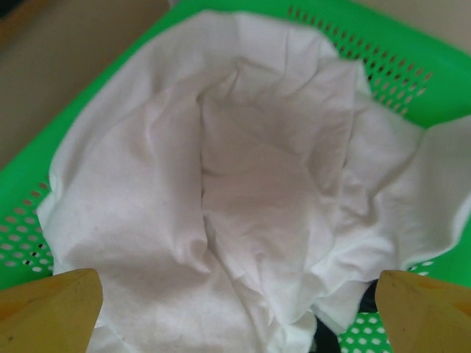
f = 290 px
To get the white cloth seen at (236, 187) over to the basket seen at (419, 76), would it have to go right or left in the image?
Options: left | right
right
which way does the basket seen at (419, 76) move in the image to get to the white cloth seen at (236, 187), up or down?
Options: down | up
down
